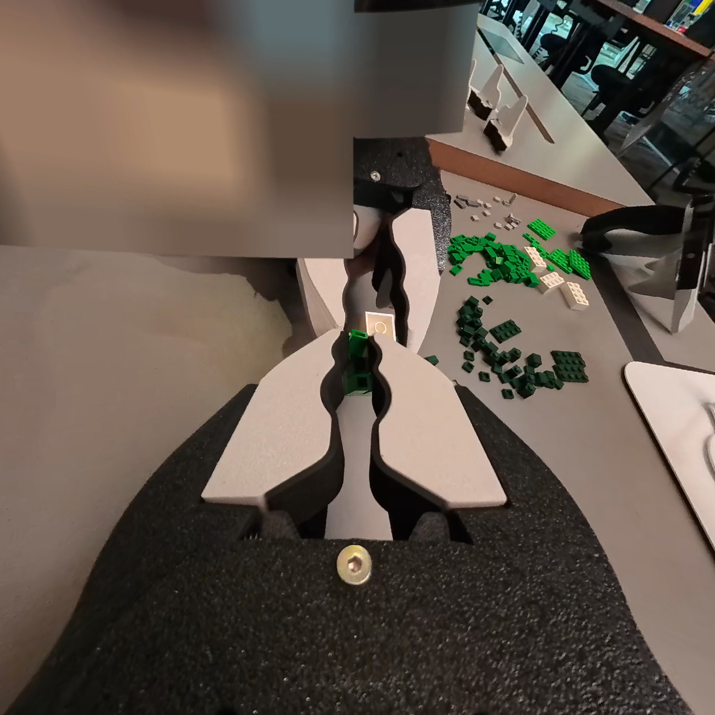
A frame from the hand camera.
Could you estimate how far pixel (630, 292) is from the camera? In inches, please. about 15.2 inches
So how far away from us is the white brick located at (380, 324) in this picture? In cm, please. about 15.3 centimeters
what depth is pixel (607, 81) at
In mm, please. about 2482 millimeters
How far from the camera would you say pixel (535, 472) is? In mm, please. about 69 millimeters
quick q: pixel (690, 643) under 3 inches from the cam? nope
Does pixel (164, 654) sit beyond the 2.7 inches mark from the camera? nope
